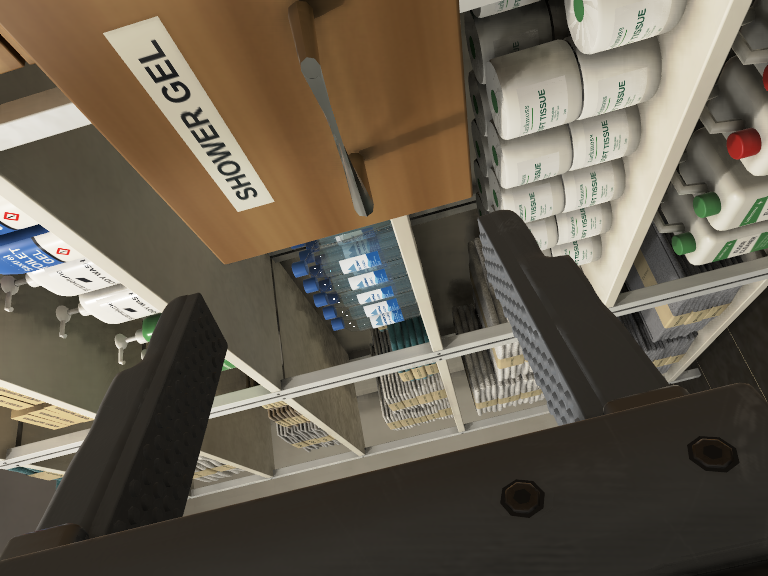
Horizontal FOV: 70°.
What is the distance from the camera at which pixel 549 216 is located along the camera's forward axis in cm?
98.6

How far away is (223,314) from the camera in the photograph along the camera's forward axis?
102.4cm

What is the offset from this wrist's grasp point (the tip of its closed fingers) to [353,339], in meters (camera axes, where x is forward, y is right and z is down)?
(1.979, -0.108, 0.202)

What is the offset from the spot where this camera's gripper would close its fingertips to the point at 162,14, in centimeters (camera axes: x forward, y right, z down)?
(4.9, -7.1, -10.0)

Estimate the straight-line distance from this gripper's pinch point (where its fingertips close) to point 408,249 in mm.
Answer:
669

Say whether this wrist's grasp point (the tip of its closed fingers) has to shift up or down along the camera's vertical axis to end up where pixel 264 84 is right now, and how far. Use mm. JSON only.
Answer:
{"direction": "up", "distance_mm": 87}

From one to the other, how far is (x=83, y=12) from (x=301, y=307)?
146.3 cm

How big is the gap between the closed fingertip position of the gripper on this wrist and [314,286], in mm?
889

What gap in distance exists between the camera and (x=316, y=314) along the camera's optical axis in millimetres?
1827

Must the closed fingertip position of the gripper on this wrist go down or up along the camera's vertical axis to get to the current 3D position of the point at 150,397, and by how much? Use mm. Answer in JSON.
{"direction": "down", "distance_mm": 24}

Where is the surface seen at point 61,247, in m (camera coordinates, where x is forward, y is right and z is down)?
(0.765, -0.450, -0.057)

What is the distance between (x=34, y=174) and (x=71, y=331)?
649 mm

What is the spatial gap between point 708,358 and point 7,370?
6.474 feet

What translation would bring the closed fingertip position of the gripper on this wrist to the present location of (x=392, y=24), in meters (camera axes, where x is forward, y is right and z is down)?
(0.071, 0.014, -0.107)

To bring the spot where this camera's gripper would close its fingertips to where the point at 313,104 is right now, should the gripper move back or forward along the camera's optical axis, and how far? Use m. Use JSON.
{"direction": "forward", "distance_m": 0.099}

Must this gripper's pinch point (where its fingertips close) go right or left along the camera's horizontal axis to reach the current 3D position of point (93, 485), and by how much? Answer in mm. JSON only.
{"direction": "left", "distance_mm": 41}

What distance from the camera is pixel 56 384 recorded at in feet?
3.482

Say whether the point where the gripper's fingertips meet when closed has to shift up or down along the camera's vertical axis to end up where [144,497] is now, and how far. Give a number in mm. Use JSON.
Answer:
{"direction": "down", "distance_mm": 40}

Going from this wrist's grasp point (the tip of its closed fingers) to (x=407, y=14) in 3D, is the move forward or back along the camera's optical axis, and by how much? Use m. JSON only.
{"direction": "forward", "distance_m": 0.068}

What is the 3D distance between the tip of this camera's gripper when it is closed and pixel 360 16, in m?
0.126
